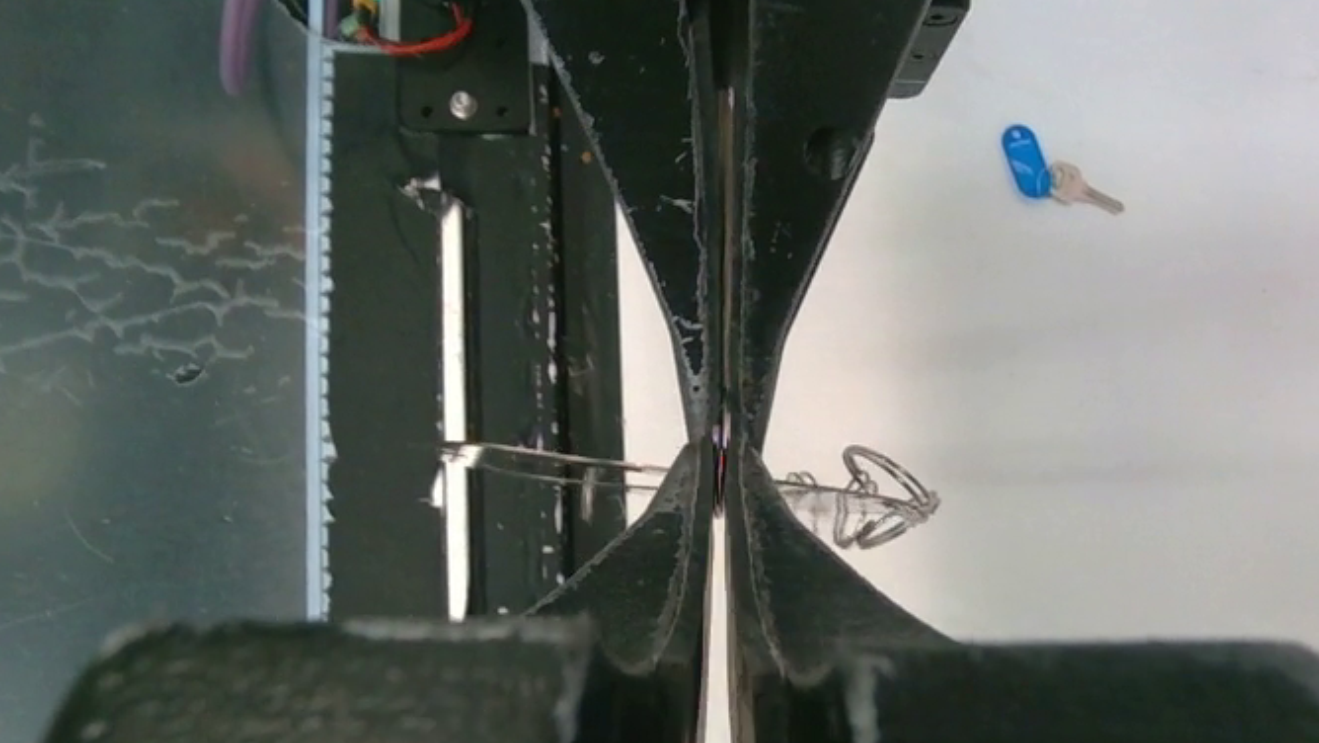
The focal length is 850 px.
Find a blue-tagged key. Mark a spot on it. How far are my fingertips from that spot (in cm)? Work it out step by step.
Where the fingertips would meet: pixel (718, 459), depth ≈ 14.9 cm
Blue-tagged key: pixel (1019, 145), depth ≈ 52.1 cm
Forward = object depth - fingertip depth = 52.1 - 14.9 = 37.2 cm
Right of the fingertips ≈ 18.1 cm
Down from the fingertips ≈ -15.0 cm
Straight-line distance = √(forward² + right² + down²) = √(37.2² + 18.1² + (-15.0)²) = 44.0 cm
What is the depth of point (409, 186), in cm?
46.1
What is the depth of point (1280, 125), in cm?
55.9
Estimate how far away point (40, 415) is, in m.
0.42
